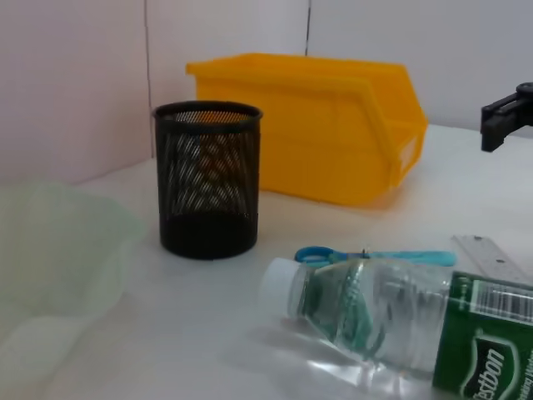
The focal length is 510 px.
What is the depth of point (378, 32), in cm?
83.0
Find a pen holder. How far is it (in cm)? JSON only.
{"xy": [206, 180], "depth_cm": 36.1}
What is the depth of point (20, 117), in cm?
45.0
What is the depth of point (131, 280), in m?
0.349
